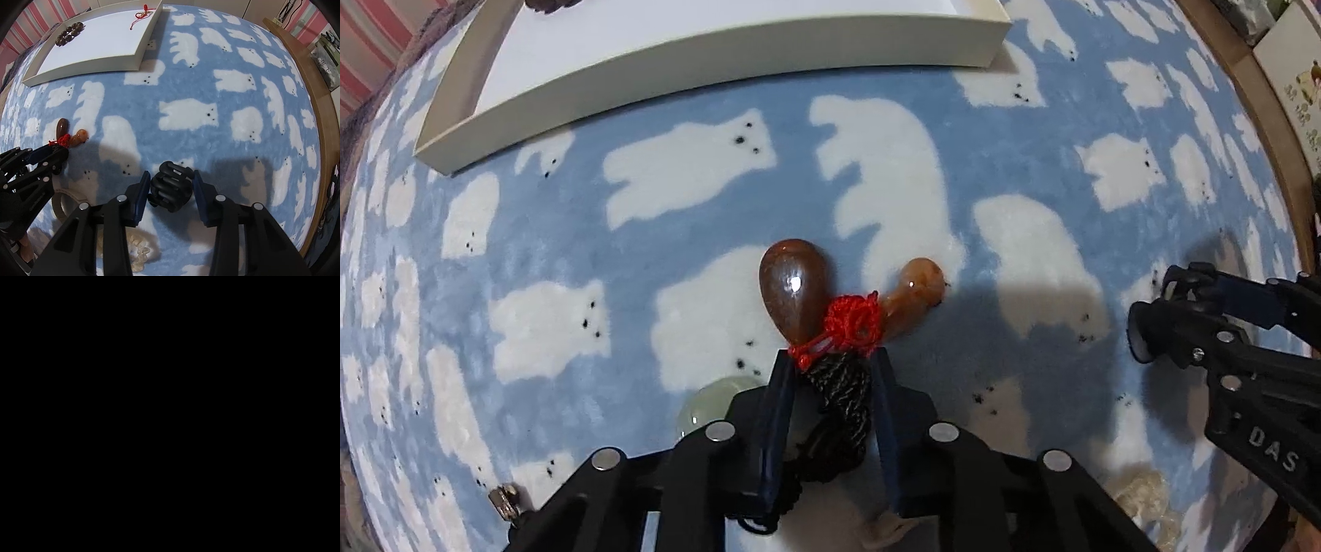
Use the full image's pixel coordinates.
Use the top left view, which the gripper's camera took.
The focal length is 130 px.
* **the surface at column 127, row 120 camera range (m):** 0.156
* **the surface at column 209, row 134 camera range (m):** 0.155
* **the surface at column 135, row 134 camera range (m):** 0.153
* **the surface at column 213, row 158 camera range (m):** 0.150
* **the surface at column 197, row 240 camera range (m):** 0.131
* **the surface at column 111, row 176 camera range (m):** 0.143
